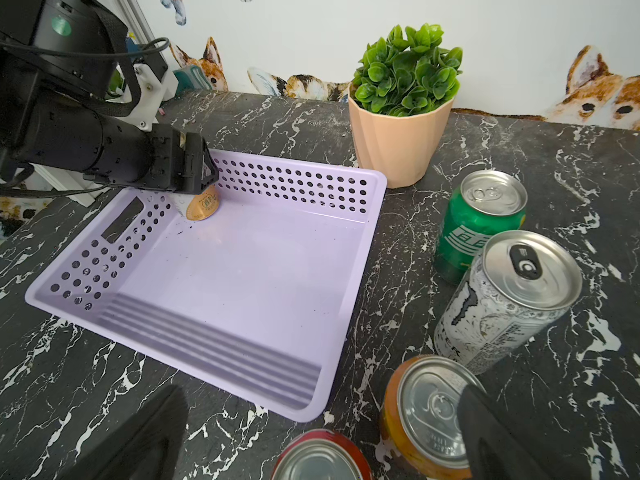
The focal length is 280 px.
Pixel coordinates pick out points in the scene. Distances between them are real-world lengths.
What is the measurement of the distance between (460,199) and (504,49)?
1.202 ft

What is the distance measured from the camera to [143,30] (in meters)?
0.680

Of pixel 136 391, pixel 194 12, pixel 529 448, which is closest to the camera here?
pixel 529 448

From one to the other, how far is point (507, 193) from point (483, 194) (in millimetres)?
19

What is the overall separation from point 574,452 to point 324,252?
296 millimetres

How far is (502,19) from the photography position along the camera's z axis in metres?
0.426

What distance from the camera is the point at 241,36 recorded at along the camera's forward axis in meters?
0.614

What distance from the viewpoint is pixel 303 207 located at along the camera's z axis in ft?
1.366

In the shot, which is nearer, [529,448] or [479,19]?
[529,448]

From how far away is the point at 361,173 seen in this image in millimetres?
334

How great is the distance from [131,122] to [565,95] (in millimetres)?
647

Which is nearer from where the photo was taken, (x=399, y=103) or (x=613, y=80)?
(x=399, y=103)

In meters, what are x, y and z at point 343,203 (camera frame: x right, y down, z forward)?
(0.033, -0.047, 0.381)

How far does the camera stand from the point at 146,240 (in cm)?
41.2

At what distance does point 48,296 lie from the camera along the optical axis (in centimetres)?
30.5

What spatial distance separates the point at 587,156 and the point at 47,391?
77.7cm

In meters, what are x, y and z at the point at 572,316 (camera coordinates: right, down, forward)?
(0.268, 0.076, 0.289)

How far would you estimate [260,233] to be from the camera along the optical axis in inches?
16.12

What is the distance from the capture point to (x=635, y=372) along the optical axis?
0.831 ft

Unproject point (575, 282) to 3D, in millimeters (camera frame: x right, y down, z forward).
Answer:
(154, 24, 164)

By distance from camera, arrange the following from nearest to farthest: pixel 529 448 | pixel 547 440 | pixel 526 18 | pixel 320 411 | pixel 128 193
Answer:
pixel 529 448
pixel 320 411
pixel 547 440
pixel 128 193
pixel 526 18

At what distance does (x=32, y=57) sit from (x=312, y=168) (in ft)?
0.843

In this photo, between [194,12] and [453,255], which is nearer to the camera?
[453,255]
